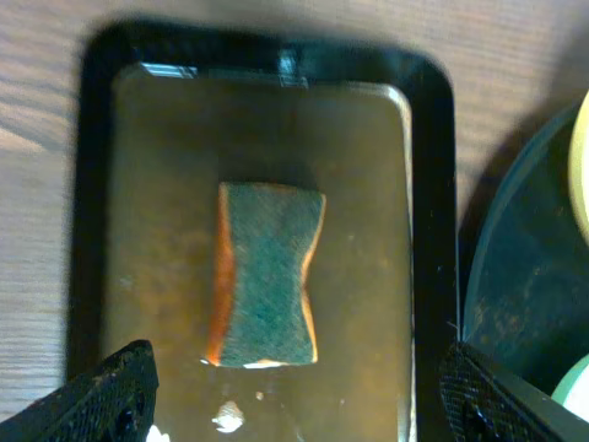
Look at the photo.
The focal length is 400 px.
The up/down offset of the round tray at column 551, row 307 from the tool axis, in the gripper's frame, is 94 mm down.
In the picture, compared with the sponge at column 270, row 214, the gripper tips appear lower.
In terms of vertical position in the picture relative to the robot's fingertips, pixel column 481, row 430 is further down.
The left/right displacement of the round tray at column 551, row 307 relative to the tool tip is 167 mm to the right.
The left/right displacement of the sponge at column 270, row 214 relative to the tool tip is 14 mm to the left.
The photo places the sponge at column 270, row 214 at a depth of 198 mm.
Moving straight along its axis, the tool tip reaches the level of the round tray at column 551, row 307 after 139 mm.
